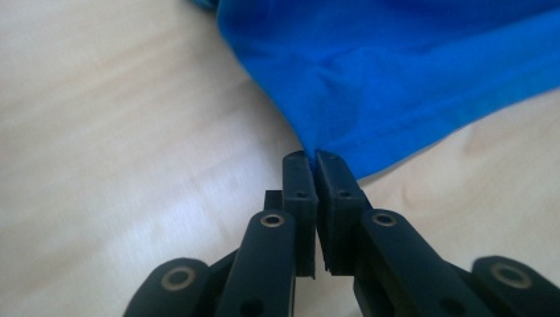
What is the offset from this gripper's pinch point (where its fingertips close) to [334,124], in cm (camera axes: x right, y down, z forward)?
(1.3, -2.0, 0.6)

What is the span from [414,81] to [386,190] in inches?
2.11

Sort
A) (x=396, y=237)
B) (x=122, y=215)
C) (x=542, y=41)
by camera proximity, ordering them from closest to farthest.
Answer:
(x=396, y=237) < (x=122, y=215) < (x=542, y=41)

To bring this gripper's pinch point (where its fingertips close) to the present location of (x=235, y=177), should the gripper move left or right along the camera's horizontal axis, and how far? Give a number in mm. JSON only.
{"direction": "left", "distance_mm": 30}

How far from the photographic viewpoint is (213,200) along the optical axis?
0.123m

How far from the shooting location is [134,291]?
0.110 meters

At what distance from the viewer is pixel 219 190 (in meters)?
0.124

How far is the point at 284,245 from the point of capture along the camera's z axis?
6.3cm

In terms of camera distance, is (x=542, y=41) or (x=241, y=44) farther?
(x=542, y=41)

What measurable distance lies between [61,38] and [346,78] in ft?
0.459

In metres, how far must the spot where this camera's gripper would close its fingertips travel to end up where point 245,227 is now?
0.035

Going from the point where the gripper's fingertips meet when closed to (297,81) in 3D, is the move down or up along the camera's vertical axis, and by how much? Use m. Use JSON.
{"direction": "up", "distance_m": 0.040}

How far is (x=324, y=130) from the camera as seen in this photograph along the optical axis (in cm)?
11.6

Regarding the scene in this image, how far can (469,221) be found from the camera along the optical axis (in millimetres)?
129

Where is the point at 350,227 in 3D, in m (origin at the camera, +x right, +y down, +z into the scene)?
(0.019, 0.019, 0.076)

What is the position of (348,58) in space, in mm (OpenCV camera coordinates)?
(33, -48, 137)

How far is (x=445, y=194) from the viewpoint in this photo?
131 millimetres

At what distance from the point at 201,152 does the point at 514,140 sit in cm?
15.4

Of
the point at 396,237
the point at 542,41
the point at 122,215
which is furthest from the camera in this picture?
the point at 542,41

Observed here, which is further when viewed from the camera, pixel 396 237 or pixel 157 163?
pixel 157 163

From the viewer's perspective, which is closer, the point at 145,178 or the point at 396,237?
the point at 396,237

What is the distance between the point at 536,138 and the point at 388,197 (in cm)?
8.9

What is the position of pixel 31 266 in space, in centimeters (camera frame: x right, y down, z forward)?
(-9.5, 4.2, 10.9)

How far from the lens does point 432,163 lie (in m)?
0.134

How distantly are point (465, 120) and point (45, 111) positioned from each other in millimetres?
194

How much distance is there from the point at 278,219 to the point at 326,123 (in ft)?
0.189

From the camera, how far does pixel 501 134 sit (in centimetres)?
14.3
